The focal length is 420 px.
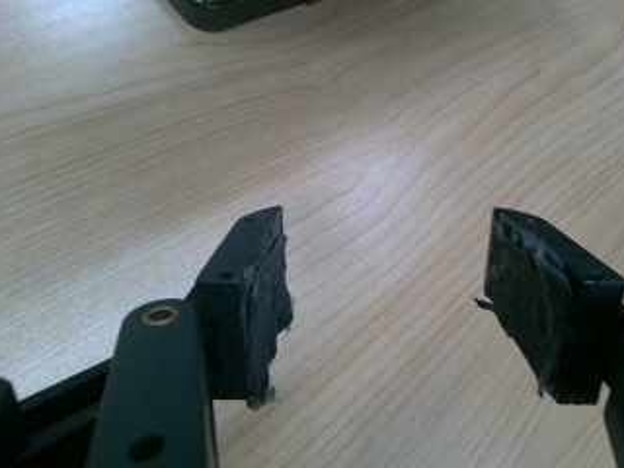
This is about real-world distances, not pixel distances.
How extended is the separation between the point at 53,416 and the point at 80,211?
103 millimetres

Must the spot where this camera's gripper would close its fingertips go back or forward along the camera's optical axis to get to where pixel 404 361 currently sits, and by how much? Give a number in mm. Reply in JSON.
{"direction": "forward", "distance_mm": 46}

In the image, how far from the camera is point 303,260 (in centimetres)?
16.4

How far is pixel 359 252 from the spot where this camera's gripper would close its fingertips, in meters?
0.06

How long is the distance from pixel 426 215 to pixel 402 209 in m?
0.01

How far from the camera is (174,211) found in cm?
16.0

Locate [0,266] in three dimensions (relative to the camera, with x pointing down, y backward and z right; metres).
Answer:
(0.010, -0.140, -0.097)

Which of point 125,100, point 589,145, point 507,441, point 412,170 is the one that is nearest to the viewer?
point 507,441

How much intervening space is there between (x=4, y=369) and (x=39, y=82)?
0.349 feet

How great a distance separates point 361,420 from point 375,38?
19.1 centimetres

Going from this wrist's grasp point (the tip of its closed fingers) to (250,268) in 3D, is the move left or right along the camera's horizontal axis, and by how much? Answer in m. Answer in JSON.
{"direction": "left", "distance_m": 0.030}

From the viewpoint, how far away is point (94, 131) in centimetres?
16.6

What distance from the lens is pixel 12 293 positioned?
5.40 inches

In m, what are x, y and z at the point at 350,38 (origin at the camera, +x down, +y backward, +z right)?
(-0.104, -0.223, 0.020)

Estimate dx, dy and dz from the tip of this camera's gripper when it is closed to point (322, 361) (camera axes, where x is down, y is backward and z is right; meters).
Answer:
(0.043, -0.039, -0.015)

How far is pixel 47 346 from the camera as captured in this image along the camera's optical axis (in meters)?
0.13

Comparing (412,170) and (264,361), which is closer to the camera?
(264,361)

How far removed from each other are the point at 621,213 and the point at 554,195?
0.147 ft

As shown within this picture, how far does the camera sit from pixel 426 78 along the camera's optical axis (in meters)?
0.22

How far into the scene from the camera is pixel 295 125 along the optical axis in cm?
19.0

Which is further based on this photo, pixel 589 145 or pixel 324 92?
pixel 589 145

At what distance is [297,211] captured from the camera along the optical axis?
17.2 cm

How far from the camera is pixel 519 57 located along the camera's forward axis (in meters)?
0.25

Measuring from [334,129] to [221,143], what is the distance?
52 millimetres

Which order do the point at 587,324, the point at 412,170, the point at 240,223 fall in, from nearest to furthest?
1. the point at 587,324
2. the point at 240,223
3. the point at 412,170

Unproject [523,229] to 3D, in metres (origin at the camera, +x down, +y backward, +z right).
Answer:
(-0.001, -0.087, 0.045)

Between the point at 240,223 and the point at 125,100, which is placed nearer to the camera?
the point at 240,223
